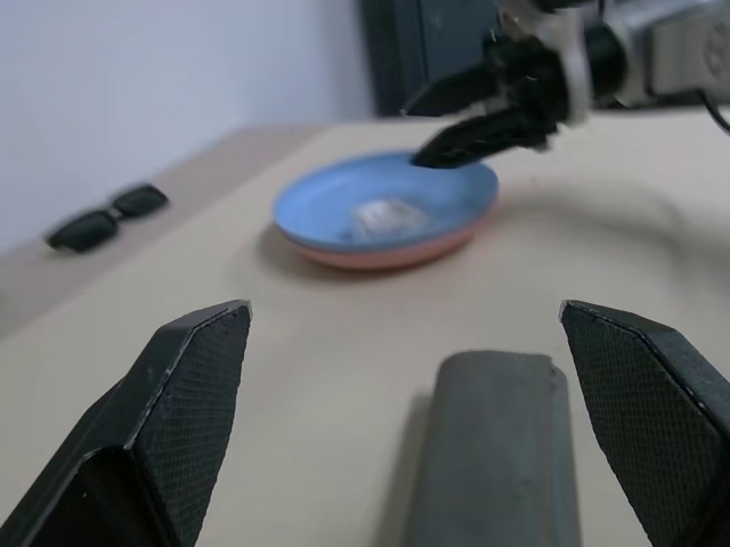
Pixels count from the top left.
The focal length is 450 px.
Of the spot at 217,376 and the spot at 251,268, the camera is farther from the spot at 251,268.
The spot at 679,527 sits six centimetres from the camera.
Measured from the camera, the spot at 384,205 is forty-two centimetres away.
From the lens, the spot at 431,258 is about thirty-five centimetres away.
Looking through the camera, the spot at 469,101 is about thirty-four centimetres away.
By my estimate, the spot at 434,223 is thirty-eight centimetres from the camera.
The vector from the spot at 217,376 to the spot at 384,205 has a length of thirty-five centimetres.
